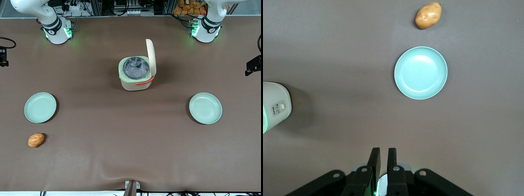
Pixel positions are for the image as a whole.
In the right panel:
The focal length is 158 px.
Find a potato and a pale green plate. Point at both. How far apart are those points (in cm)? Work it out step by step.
Potato: pixel (428, 15), depth ≈ 50.3 cm
Pale green plate: pixel (420, 72), depth ≈ 59.9 cm
Gap across the image ≈ 17.0 cm
Depth gap = 59.9 − 50.3 = 9.6 cm
Distance = √(gap across the image² + depth gap²) = √(17.0² + 9.6²) = 19.5 cm
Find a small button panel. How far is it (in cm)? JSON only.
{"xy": [279, 108], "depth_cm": 55.8}
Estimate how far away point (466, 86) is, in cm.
62.3
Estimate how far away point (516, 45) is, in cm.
57.7
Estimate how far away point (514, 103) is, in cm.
64.4
